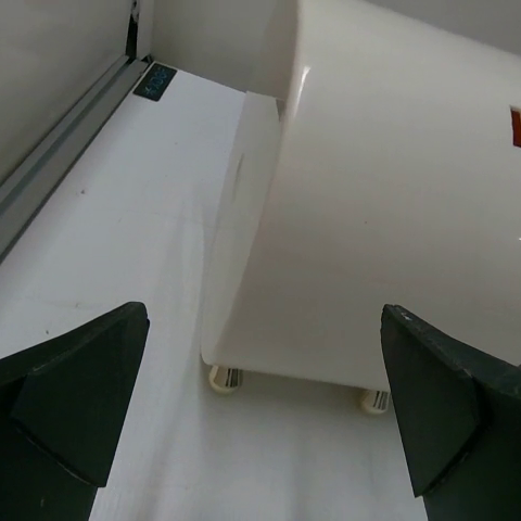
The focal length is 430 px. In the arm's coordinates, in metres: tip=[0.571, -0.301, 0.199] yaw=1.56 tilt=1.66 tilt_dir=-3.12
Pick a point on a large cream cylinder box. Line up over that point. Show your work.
Large cream cylinder box: pixel (420, 168)
Where the gripper would land: (181, 477)
Error right in the image ≈ 0.053 m
Error up in the image ≈ 0.055 m
Image right, in the arm's axes = (cos(yaw), sin(yaw)) = (cos(1.56), sin(1.56)) = (0.011, 1.000)
Image up, in the arm's axes = (-sin(yaw), cos(yaw)) = (-1.000, 0.011)
Move = error right × image right + error up × image up = 0.053 × (0.011, 1.000) + 0.055 × (-1.000, 0.011) = (-0.054, 0.054) m
Target = tip + move = (0.571, -0.301) + (-0.054, 0.054) = (0.517, -0.247) m
Distance to move = √((-0.054)² + 0.054²) = 0.076 m
Lined up already (within 0.02 m)? 0.076 ≥ 0.02, so no
